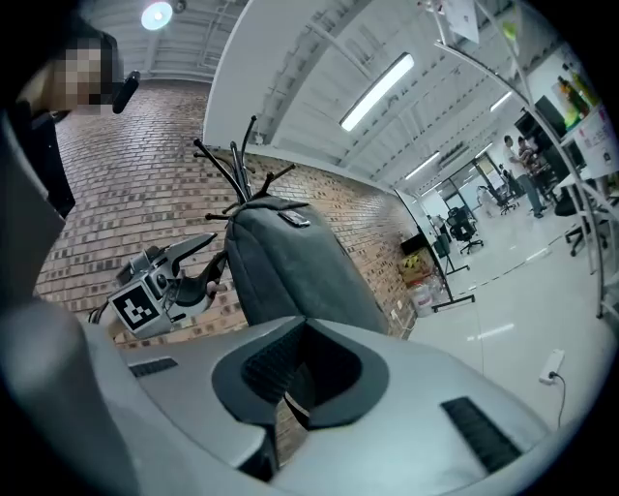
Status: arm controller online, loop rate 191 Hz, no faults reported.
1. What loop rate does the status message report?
191 Hz
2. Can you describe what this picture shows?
A fisheye view from a gripper shows a dark backpack hanging by a coat rack in front of a brick wall, with a bright office, chairs and people in the background.
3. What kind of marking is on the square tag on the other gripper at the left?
A black and white blocky square pattern
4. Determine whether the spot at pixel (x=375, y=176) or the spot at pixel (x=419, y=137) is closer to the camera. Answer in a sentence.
The spot at pixel (x=419, y=137) is closest.
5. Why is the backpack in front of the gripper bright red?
The backpack isn't bright red; it's dark grey.
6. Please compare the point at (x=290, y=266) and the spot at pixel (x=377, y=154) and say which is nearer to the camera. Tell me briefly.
The point at (x=290, y=266), it seems.
